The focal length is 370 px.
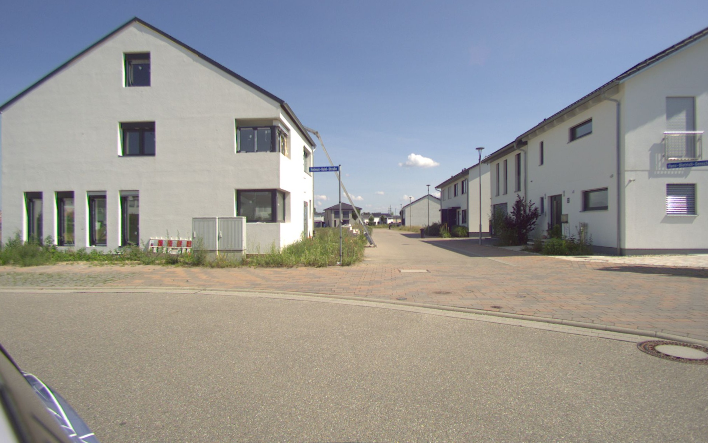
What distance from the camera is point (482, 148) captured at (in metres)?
21.4

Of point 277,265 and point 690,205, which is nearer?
point 277,265

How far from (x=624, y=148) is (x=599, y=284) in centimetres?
811

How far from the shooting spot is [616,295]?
21.4 feet

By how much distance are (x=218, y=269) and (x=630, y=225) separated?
1397 cm

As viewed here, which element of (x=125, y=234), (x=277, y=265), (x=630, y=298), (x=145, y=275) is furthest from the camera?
(x=125, y=234)

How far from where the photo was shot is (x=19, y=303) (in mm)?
6609

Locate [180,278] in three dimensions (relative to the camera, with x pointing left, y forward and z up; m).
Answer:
(4.03, 8.84, -1.37)

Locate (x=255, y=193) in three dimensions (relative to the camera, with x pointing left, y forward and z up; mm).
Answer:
(3829, 15138, 1085)

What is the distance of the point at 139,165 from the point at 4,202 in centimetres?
610

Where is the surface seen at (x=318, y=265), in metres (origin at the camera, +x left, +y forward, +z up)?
(0.87, 10.79, -1.30)

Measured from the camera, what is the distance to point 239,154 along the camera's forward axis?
15.0 metres

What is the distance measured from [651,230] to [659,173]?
1958 millimetres

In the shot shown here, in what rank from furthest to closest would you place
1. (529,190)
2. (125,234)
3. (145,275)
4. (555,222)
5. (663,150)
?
(529,190) → (555,222) → (125,234) → (663,150) → (145,275)

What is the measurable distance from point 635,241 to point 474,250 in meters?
6.42

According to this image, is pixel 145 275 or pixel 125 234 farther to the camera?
pixel 125 234

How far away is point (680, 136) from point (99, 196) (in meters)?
22.4

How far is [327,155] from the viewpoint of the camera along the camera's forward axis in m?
19.5

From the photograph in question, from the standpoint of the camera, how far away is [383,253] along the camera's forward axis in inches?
638

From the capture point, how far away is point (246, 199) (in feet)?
50.0

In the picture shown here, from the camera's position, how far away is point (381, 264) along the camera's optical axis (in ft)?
37.1

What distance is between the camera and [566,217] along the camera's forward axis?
17.0 metres

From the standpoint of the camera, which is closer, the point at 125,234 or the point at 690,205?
the point at 690,205
